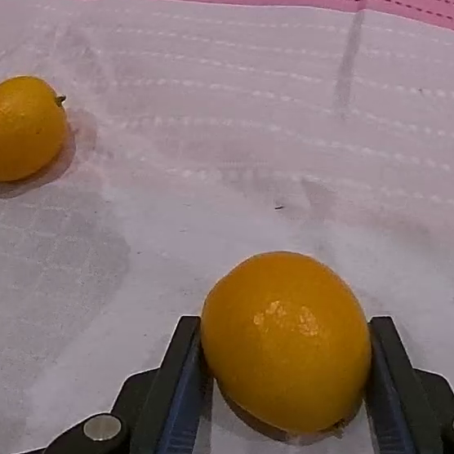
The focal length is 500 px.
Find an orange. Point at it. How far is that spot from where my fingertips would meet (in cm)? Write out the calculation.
Where the fingertips would meet: at (288, 341), depth ≈ 12.9 cm
Orange: at (285, 333), depth ≈ 9.8 cm
Forward = object depth - fingertip depth = 9.8 - 12.9 = -3.1 cm
Right of the fingertips ≈ -0.1 cm
Down from the fingertips ≈ -1.0 cm
Straight-line distance = √(forward² + right² + down²) = √((-3.1)² + (-0.1)² + (-1.0)²) = 3.3 cm
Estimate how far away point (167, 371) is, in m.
0.095
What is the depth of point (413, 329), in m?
0.126
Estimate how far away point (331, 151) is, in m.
0.168
